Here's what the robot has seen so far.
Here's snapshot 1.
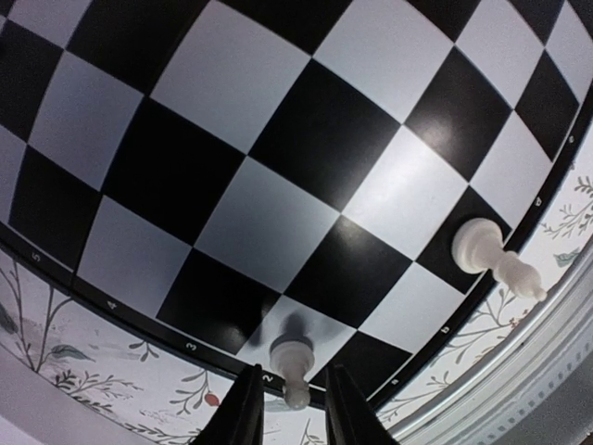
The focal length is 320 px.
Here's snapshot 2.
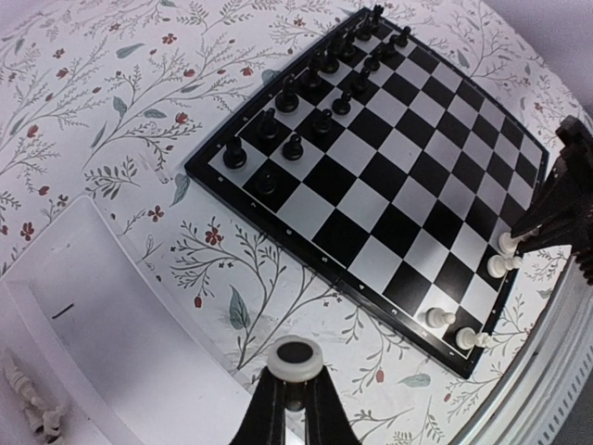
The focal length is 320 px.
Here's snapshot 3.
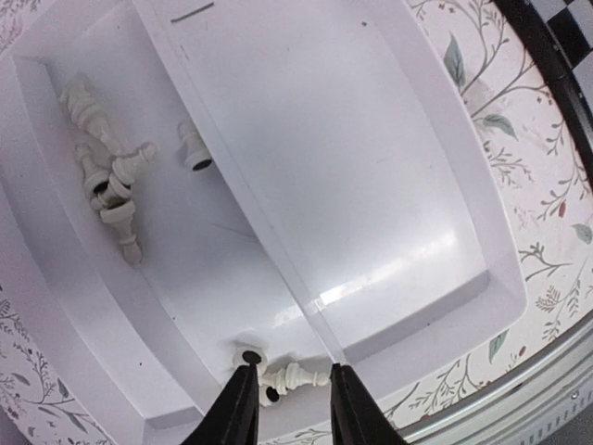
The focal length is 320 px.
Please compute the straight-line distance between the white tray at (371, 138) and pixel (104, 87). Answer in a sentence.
It comes to 5.9 in.
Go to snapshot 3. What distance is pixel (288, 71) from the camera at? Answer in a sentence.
It's about 5.7 in away.
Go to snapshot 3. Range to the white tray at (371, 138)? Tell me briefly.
5.9 in or so.
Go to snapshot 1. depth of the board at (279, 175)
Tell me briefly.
Somewhere near 3.4 in.
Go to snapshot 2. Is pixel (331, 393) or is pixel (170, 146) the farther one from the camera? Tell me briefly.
Pixel (170, 146), I'd say.
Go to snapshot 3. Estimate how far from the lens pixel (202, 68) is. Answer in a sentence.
It's 5.7 in away.
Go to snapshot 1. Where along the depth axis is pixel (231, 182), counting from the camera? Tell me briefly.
About 3.3 in from the camera.
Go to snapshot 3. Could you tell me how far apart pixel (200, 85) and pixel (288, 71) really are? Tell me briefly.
Around 1.8 in, point to point.
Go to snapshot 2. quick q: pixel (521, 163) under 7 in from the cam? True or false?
False
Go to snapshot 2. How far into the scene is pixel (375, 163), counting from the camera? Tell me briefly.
Approximately 9.7 in.
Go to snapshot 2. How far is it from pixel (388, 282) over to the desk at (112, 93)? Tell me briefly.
About 11.8 in apart.
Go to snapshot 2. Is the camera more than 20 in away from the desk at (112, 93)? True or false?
False
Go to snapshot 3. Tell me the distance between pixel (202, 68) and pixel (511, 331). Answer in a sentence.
It comes to 9.8 in.
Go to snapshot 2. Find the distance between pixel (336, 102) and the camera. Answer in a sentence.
Its depth is about 9.9 in.
